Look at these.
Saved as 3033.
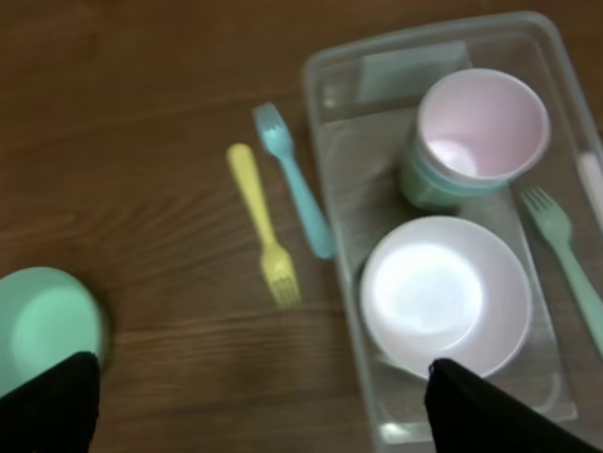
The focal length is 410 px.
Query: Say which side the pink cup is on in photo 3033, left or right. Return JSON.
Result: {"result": "right"}
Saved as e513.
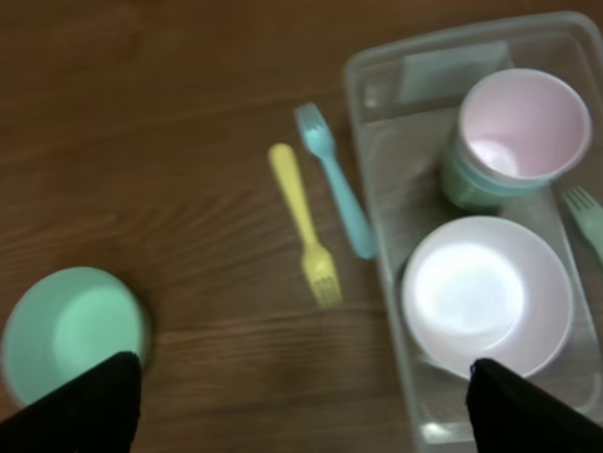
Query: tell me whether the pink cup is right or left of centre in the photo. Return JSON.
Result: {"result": "right"}
